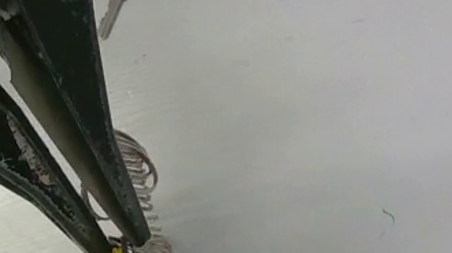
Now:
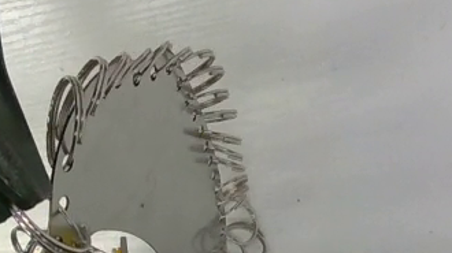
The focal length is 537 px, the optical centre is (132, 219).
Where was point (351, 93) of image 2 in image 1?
[260, 182]
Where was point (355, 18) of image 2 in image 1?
[253, 129]
